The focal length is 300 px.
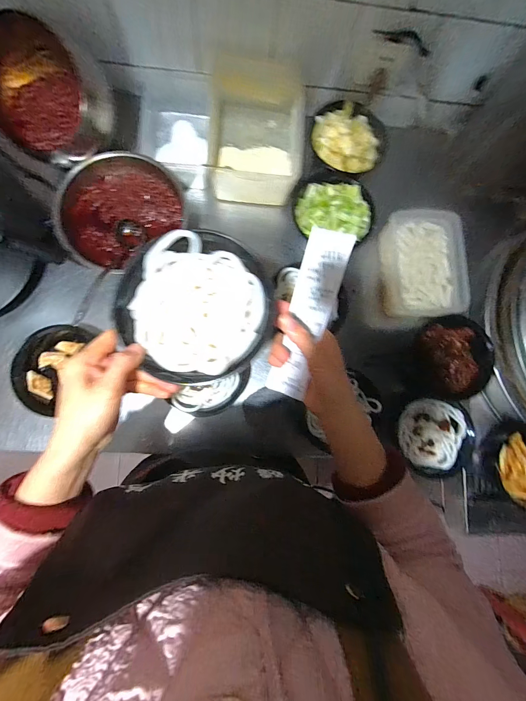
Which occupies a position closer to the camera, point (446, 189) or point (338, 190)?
point (338, 190)

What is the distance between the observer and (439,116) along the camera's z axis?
0.740m

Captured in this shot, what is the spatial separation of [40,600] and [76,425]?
0.140 meters

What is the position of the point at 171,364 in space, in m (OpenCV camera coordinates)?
(-0.100, 0.016, 0.329)

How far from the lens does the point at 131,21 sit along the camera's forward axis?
0.583 meters

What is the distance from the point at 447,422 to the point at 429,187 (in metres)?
0.655

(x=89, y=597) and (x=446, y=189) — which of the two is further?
(x=446, y=189)

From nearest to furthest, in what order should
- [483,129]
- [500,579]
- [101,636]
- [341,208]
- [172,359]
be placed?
[101,636], [172,359], [341,208], [483,129], [500,579]

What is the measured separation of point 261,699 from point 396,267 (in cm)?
69.1

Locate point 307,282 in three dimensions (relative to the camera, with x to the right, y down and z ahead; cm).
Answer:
(5.6, -8.5, 37.8)

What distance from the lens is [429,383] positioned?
0.612 metres

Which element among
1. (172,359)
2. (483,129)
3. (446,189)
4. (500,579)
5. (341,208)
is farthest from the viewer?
(500,579)

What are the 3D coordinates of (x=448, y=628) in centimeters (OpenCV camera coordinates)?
(11.2, 16.7, 18.0)

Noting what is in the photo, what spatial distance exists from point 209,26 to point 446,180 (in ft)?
2.187

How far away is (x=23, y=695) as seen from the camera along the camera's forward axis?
138 mm

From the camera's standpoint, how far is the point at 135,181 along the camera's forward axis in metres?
0.621

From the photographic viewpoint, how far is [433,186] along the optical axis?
84.2 cm

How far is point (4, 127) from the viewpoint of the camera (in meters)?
0.568

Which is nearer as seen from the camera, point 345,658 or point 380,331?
point 345,658

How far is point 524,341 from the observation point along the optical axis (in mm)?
616

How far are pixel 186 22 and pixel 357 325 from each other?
69.3 centimetres

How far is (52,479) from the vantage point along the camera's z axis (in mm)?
283

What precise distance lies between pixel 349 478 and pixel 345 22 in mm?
824
